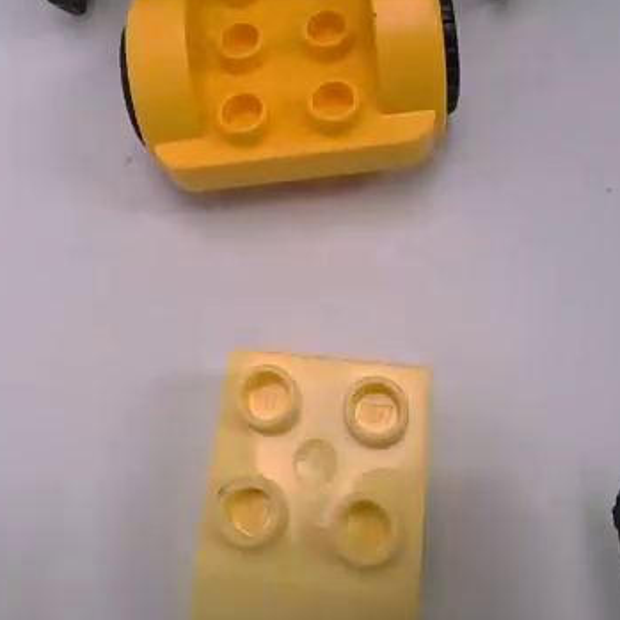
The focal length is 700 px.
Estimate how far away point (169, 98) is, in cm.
12.5
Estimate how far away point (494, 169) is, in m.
0.138
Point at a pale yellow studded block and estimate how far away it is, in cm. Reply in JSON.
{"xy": [311, 530], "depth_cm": 9.8}
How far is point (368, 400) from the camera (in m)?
0.105
